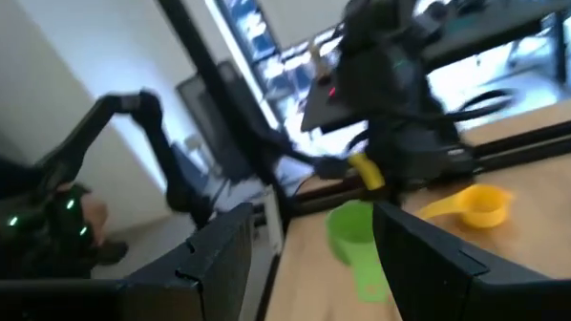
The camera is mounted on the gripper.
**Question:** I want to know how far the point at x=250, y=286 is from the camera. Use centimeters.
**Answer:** 62.8cm.

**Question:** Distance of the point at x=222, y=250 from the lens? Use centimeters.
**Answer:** 6.9cm.

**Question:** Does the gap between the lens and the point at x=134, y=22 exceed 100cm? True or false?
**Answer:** True.

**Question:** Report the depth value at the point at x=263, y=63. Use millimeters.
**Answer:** 3422mm.

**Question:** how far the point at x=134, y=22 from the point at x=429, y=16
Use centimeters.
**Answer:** 237.5cm.

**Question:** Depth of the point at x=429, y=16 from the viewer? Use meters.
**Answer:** 1.031m.

